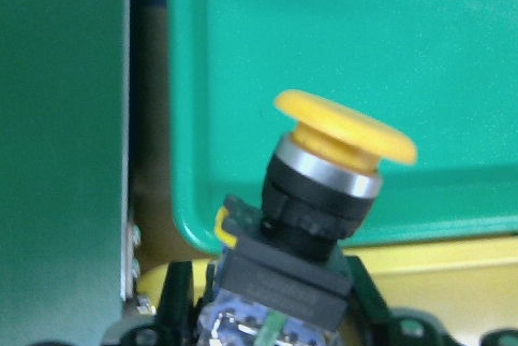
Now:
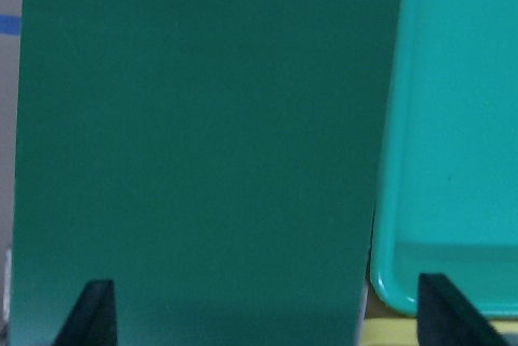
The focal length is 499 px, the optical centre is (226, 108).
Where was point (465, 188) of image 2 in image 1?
[279, 121]
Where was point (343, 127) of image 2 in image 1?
[75, 48]
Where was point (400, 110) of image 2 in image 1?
[183, 37]
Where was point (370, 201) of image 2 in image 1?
[119, 131]
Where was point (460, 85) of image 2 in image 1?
[260, 10]
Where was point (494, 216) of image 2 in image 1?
hidden
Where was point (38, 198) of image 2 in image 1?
out of view
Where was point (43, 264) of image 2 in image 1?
out of view
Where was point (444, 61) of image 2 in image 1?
out of view
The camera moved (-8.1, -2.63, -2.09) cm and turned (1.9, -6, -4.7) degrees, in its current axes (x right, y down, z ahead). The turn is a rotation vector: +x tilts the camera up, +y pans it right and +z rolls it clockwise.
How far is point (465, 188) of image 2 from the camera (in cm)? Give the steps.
Match in image 1: (279, 121)
Lens distortion: small
Without the rotation = (279, 121) rotated by (-1.9, 6, 4.7) degrees = (331, 144)
Disparity in x = 331 - 465 = -134 px
Pixels from centre = 331 - 226 = 105 px
Depth = (focal length * move right - pixels from centre * move ahead) / disparity = (499 * (-8.1) - 105 * (-2.09)) / (-134) = (-4041.9 - (-219.45)) / (-134) = -3822.45 / (-134) = 28.5 cm
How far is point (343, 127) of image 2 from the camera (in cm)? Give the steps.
Match in image 1: (75, 48)
Lens distortion: small
Without the rotation = (75, 48) rotated by (-1.9, 6, 4.7) degrees = (135, 56)
Disparity in x = 135 - 343 = -208 px
Pixels from centre = 135 - 226 = -91 px
Depth = (focal length * move right - pixels from centre * move ahead) / disparity = (499 * (-8.1) - (-91) * (-2.09)) / (-208) = (-4041.9 - 190.19) / (-208) = -4232.09 / (-208) = 20.3 cm
